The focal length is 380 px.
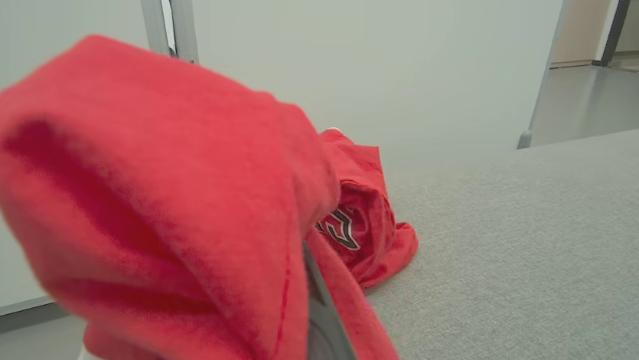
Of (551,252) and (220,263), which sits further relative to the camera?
(551,252)

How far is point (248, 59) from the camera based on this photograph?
73.2cm

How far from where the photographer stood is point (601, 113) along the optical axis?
2.464 m

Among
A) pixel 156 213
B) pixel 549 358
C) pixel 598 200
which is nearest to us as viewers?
pixel 156 213

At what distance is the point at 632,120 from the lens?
2.347 meters

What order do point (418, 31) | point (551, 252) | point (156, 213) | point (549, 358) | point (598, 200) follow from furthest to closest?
1. point (418, 31)
2. point (598, 200)
3. point (551, 252)
4. point (549, 358)
5. point (156, 213)

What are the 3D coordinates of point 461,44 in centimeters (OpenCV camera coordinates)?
(32.6, -31.3, 95.1)

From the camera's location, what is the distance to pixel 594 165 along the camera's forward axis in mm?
563

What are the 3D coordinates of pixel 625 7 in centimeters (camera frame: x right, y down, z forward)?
(249.1, -140.6, 345.0)

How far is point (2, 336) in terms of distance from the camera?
0.660 meters

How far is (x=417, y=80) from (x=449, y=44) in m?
0.106

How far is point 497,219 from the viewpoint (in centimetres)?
42.8

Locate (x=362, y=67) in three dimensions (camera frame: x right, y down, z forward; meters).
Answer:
(0.089, -0.241, 0.851)

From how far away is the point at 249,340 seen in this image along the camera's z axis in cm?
6.1

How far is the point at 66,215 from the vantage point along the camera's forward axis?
0.060 meters

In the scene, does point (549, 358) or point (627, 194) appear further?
point (627, 194)

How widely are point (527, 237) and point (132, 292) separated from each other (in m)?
0.411

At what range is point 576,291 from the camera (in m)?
0.325

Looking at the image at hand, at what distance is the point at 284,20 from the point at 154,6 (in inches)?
9.39

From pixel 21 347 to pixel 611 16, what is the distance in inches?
173.96

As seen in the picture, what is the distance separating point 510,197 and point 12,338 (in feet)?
3.036

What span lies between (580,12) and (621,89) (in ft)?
2.368

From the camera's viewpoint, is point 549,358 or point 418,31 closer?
point 549,358
